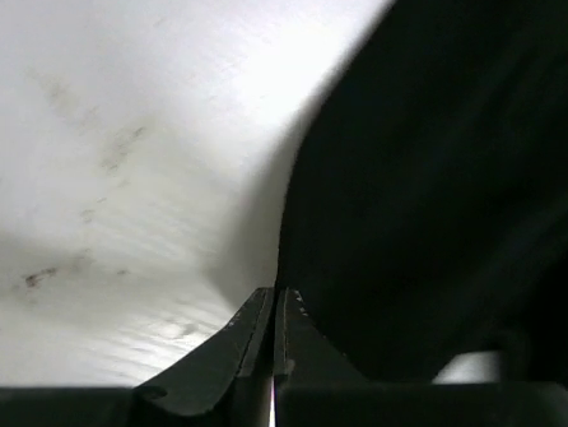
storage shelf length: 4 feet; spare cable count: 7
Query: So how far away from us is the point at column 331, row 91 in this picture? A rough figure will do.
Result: ~175 millimeters
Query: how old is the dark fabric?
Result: i can't tell its age from a photo.
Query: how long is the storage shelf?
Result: the storage shelf is 4 feet long.
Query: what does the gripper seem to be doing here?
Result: grasping the edge of some dark fabric
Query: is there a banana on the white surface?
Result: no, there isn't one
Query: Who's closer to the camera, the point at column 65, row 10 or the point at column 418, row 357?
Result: the point at column 65, row 10
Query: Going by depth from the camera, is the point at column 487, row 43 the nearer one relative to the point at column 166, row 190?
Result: nope
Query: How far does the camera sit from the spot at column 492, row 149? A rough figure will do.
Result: ~201 millimeters
